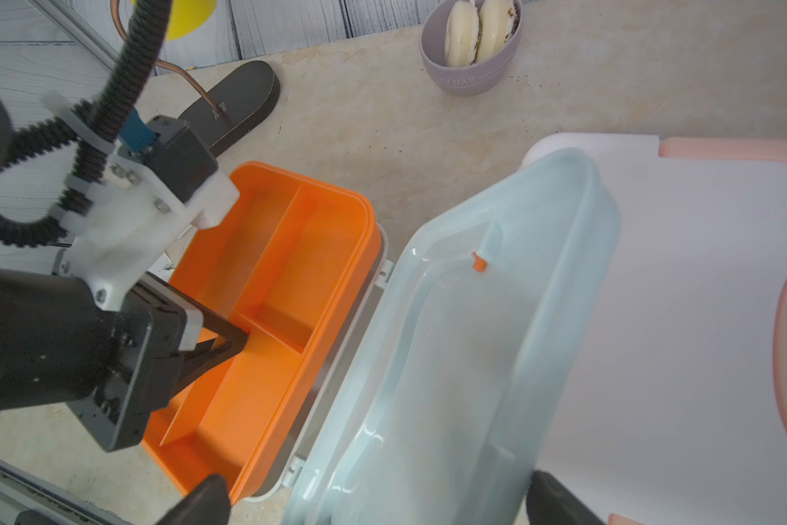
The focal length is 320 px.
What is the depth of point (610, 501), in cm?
14.2
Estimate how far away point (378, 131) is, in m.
0.443
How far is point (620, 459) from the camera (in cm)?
14.4
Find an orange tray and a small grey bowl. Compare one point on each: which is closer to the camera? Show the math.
Orange tray: at (277, 268), depth ≈ 26.4 cm
Small grey bowl: at (470, 80), depth ≈ 37.0 cm
Depths: 26.4 < 37.0
Closer: orange tray
